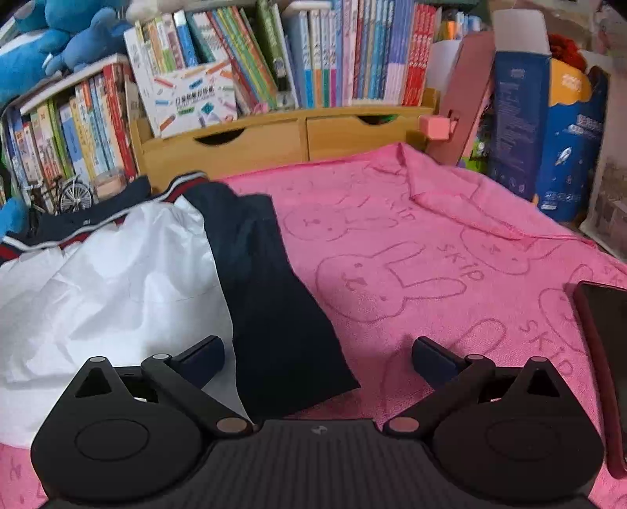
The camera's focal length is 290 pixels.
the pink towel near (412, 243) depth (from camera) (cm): 24.1
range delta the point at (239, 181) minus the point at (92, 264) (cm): 17.9
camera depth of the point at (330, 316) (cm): 18.1
